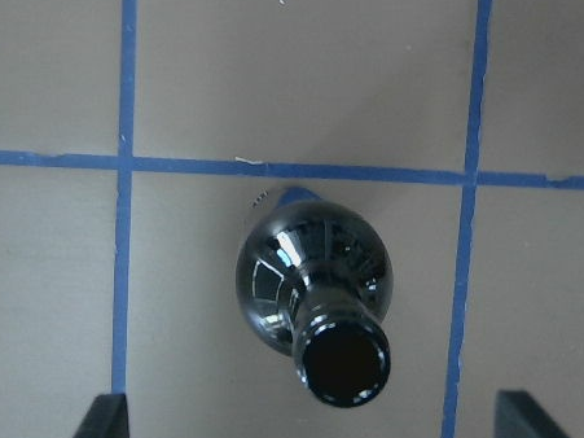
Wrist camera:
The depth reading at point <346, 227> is 271 mm.
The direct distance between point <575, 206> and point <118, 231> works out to 323 mm.
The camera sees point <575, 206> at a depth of 435 mm.
